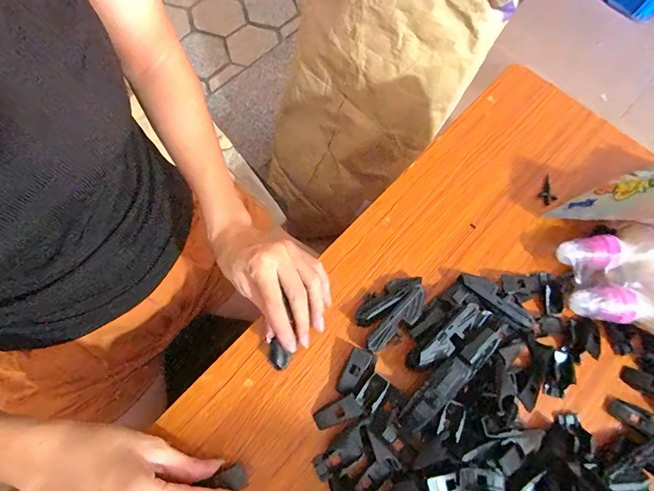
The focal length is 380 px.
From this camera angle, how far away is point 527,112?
46.1 cm

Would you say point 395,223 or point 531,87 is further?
point 531,87

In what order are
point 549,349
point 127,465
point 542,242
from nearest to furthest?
point 127,465 → point 549,349 → point 542,242

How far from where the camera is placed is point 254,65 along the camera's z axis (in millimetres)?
1279

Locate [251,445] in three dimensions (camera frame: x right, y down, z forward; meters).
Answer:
(-0.064, 0.166, 0.315)

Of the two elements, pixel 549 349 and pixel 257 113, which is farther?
pixel 257 113

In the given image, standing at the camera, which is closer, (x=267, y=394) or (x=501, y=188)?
(x=267, y=394)

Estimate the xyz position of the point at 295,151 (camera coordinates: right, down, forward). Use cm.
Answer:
(-7.8, -22.4, 91.4)

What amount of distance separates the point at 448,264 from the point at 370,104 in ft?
1.363

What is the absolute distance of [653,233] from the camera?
36.7cm

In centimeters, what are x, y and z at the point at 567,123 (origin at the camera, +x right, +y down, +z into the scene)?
(27.0, -13.9, 45.6)

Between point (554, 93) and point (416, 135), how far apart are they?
10.41 inches

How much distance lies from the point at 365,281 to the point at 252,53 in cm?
119.0

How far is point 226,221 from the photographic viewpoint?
0.359 meters

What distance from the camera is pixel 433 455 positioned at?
0.315 meters

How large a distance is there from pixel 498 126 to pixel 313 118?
477 millimetres

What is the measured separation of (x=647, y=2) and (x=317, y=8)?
1.414 meters

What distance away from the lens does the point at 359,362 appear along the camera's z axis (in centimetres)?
33.1

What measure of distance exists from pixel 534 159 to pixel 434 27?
283mm

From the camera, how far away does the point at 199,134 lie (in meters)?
0.362

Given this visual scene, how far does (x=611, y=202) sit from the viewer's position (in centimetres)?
36.8

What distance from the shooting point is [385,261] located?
38.2 centimetres

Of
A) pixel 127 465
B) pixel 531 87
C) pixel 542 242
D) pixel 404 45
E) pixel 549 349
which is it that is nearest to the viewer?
pixel 127 465
